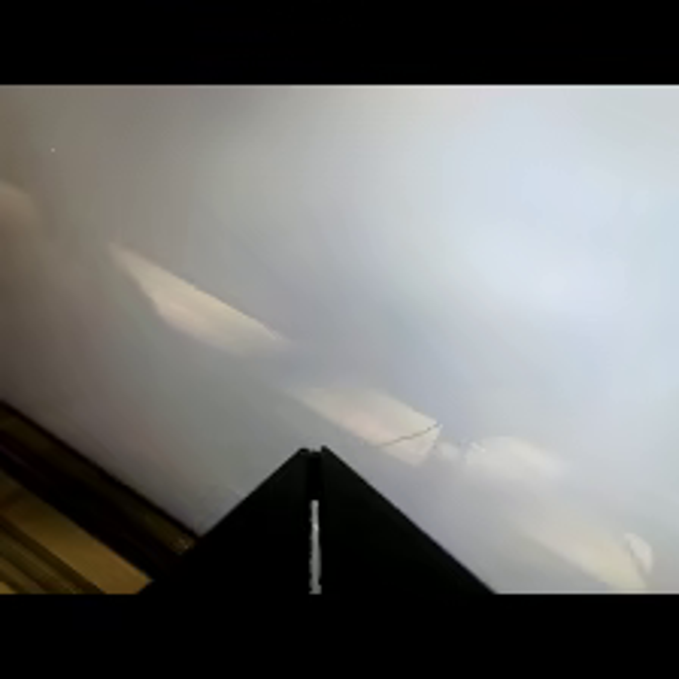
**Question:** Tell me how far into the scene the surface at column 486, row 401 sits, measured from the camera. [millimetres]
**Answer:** Depth: 248 mm.

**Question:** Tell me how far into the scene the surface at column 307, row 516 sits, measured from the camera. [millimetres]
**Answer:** Depth: 143 mm.

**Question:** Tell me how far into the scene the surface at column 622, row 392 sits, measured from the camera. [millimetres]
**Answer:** Depth: 226 mm.

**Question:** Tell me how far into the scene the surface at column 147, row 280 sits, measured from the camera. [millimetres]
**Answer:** Depth: 301 mm.

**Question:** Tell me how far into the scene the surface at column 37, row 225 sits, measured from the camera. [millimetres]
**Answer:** Depth: 319 mm.

